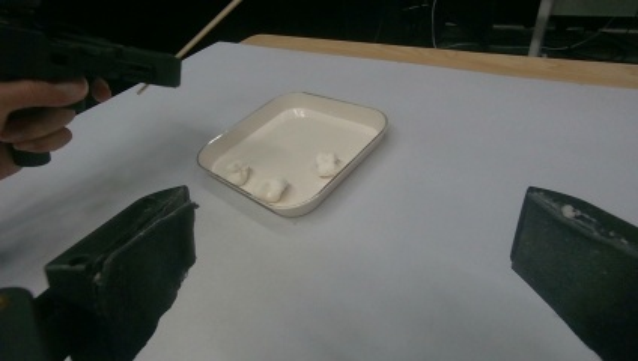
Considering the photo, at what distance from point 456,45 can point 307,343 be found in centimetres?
198.6

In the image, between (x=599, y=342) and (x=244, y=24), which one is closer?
(x=599, y=342)

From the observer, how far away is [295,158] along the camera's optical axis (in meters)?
0.318

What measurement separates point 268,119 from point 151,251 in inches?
12.73

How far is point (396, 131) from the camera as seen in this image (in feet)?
1.062

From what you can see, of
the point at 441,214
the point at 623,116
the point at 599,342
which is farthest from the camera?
the point at 623,116

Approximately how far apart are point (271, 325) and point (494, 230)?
0.521 ft

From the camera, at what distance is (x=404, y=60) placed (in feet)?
1.577

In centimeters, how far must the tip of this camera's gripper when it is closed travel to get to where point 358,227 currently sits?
13.6

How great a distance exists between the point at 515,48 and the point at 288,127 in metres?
1.796

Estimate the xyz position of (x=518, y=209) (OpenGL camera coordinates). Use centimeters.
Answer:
(14.1, -2.1, -22.9)

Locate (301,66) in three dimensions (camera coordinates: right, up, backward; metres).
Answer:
(-0.025, 0.169, -0.488)

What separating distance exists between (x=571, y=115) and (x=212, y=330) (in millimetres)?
344

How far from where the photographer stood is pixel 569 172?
245 millimetres

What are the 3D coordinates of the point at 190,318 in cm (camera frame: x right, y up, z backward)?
(-8.4, -9.1, -21.4)

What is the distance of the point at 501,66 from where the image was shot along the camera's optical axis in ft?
1.356

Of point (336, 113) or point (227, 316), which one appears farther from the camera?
point (336, 113)

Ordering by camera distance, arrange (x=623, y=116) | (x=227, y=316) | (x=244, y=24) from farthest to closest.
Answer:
1. (x=244, y=24)
2. (x=623, y=116)
3. (x=227, y=316)

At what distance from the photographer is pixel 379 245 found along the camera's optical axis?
0.229m

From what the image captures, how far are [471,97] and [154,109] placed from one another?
421mm

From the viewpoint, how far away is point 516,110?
1.027 feet

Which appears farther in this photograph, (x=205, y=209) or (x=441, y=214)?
(x=205, y=209)

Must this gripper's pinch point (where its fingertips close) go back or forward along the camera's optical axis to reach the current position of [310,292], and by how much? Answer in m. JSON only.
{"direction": "forward", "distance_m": 0.099}

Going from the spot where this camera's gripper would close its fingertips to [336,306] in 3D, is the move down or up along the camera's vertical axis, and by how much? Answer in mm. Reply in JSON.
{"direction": "down", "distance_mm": 71}

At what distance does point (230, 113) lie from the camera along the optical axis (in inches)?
16.47

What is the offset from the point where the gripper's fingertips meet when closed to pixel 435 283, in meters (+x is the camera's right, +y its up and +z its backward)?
(0.063, -0.057, -0.088)

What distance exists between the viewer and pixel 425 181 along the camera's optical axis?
0.267 metres
